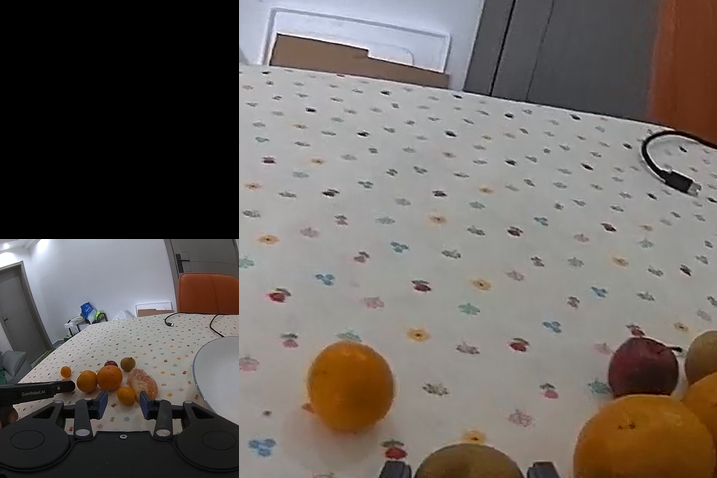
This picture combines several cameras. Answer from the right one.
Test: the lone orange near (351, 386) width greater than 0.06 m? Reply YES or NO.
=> NO
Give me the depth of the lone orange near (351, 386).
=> Its depth is about 183 mm.
